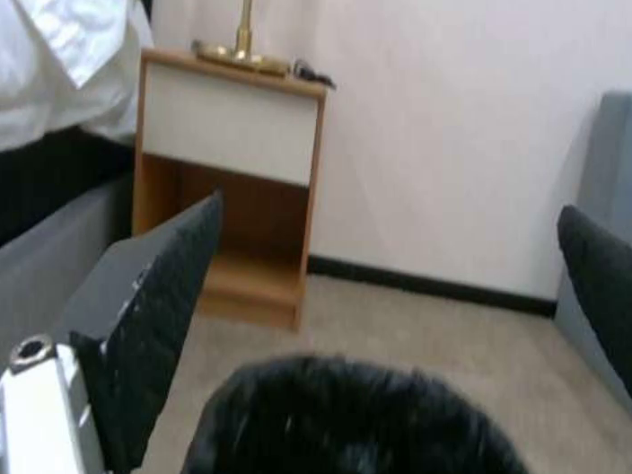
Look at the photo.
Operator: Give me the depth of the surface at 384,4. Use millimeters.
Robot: about 1236 millimeters
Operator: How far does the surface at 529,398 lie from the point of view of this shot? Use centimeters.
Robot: about 99.5 centimeters
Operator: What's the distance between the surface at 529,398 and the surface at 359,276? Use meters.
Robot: about 0.557 meters
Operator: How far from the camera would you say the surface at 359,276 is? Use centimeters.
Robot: about 137.5 centimeters
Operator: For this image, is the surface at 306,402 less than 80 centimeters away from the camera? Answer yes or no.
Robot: yes
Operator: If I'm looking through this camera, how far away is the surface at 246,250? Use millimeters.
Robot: about 1245 millimeters
